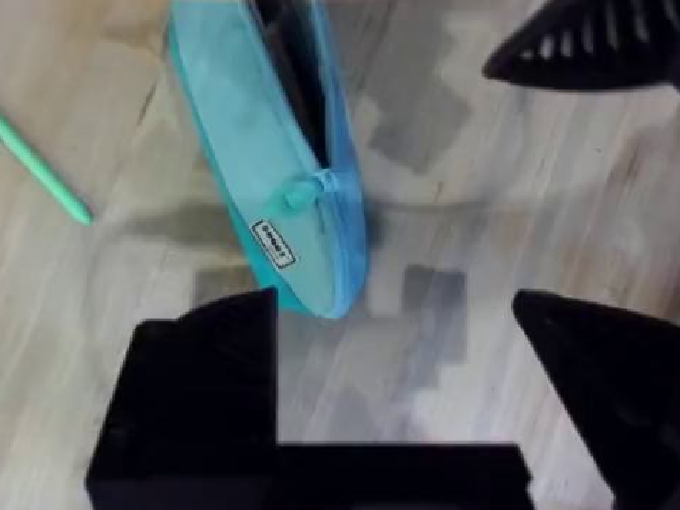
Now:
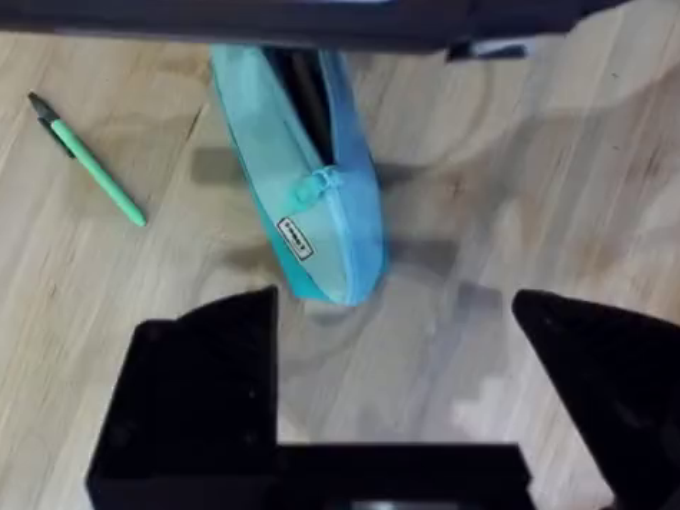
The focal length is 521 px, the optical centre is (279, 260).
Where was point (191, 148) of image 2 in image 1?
[143, 134]
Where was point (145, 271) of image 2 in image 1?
[91, 277]
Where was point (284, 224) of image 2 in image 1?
[261, 227]
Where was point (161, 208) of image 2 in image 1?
[109, 204]
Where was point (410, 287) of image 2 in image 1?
[389, 294]
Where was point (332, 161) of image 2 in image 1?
[328, 163]
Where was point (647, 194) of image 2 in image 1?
[627, 199]
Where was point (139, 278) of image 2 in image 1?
[84, 285]
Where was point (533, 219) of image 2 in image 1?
[516, 223]
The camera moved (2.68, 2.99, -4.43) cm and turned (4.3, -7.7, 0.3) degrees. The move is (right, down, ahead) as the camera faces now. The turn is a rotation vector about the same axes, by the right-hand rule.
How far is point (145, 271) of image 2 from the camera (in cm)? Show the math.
Same point in image 1: (91, 277)
Lens distortion: small
Corrected for the turn = (91, 277) rotated by (-4.3, 7.7, -0.3) degrees = (166, 316)
Parallax in y = 316 - 271 = 45 px
Pixels from centre = 316 - 260 = 56 px
Depth = (focal length * move down - pixels from centre * move ahead) / parallax = (521 * 2.99 - 56 * (-4.43)) / 45 = (1557.79 - (-248.08)) / 45 = 1805.87 / 45 = 40.1 cm
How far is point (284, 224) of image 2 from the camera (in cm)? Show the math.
Same point in image 1: (261, 227)
Lens distortion: small
Corrected for the turn = (261, 227) rotated by (-4.3, 7.7, -0.3) degrees = (331, 266)
Parallax in x = 331 - 284 = 47 px
Pixels from centre = 331 - 279 = 52 px
Depth = (focal length * move right - pixels from centre * move ahead) / parallax = (521 * 2.68 - 52 * (-4.43)) / 47 = (1396.28 - (-230.36)) / 47 = 1626.64 / 47 = 34.6 cm
